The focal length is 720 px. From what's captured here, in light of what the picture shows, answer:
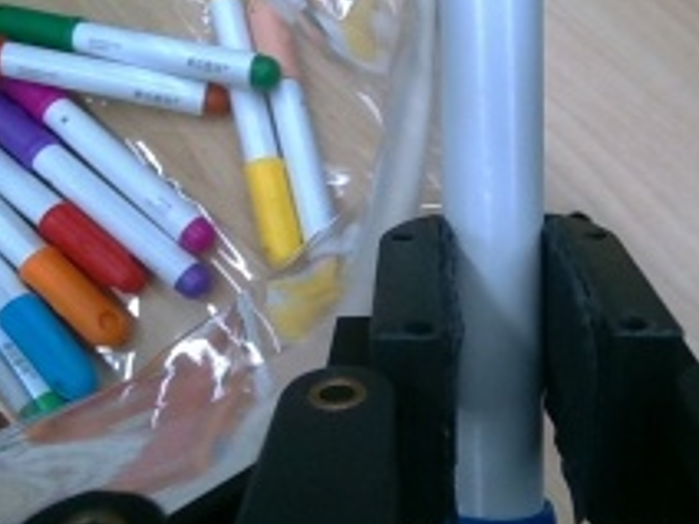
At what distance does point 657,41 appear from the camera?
31.9 cm

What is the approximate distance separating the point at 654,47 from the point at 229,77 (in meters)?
0.20

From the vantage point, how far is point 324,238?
29.0cm

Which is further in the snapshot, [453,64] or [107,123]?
[107,123]

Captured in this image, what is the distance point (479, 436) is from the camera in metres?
0.10

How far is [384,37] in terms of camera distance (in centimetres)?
32.5

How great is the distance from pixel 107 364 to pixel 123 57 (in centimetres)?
12.6

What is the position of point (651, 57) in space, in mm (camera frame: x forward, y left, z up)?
(317, -141, 96)

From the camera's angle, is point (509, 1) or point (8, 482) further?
point (8, 482)

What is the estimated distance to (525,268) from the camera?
0.10 metres

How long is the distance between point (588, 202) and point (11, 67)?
24.6 cm

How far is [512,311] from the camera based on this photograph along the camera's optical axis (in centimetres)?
10.0

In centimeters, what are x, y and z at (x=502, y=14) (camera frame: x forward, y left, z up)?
(9.8, -2.2, 3.5)

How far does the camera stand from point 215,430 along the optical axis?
0.29 meters

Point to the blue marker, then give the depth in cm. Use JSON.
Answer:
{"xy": [489, 159], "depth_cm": 10.0}

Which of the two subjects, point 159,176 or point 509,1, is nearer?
point 509,1

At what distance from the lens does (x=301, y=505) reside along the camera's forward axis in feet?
0.19

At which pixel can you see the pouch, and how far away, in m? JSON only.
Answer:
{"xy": [192, 374], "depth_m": 0.299}

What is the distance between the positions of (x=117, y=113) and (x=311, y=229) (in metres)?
0.10
